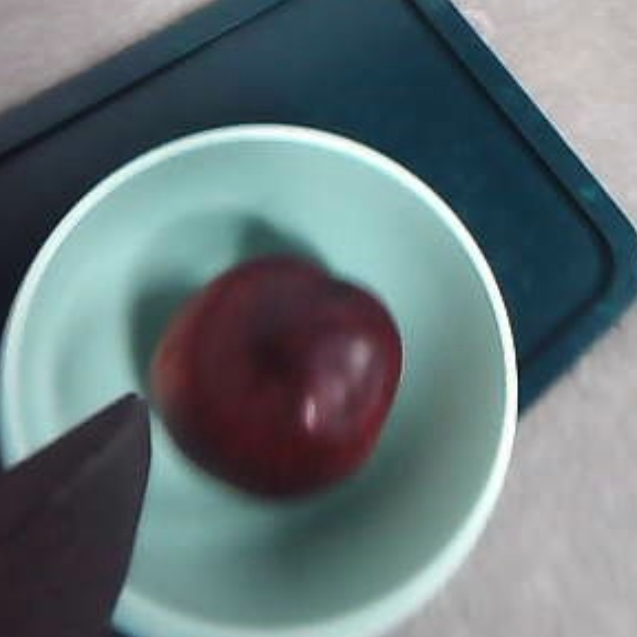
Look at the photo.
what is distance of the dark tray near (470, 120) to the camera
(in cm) 34.7cm
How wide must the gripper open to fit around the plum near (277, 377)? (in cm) 6.0cm
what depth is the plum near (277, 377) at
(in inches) 9.4in
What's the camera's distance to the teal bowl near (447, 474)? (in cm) 25.7cm
